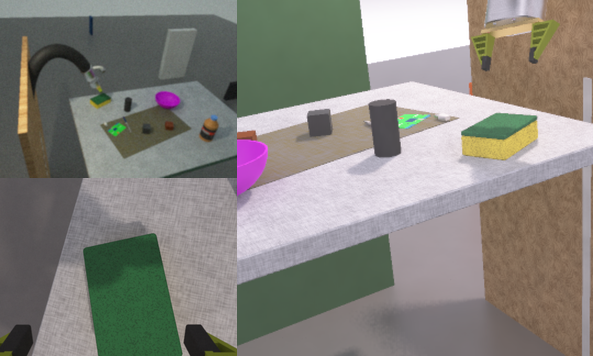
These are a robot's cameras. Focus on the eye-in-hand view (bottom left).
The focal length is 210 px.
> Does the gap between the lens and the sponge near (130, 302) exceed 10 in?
no
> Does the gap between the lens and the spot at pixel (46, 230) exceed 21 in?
yes
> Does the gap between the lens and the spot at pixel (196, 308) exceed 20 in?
no
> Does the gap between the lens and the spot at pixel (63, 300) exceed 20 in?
no
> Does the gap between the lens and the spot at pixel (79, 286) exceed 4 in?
yes
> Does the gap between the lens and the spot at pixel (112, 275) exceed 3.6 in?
yes
